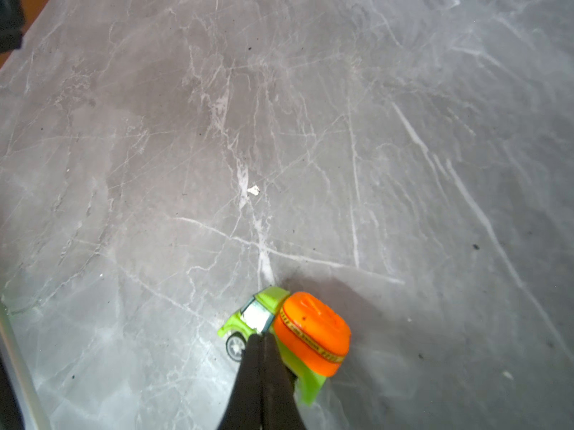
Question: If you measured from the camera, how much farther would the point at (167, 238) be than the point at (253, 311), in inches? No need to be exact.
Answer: Estimated 2 inches.

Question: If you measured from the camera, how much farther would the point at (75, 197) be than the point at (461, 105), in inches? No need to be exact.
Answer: Estimated 2 inches.

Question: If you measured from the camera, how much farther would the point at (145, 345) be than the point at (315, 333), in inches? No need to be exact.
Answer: Estimated 2 inches.

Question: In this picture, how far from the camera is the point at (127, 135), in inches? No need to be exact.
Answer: Depth: 7 inches.

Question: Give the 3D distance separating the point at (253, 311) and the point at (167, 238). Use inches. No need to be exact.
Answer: The distance is about 3 inches.

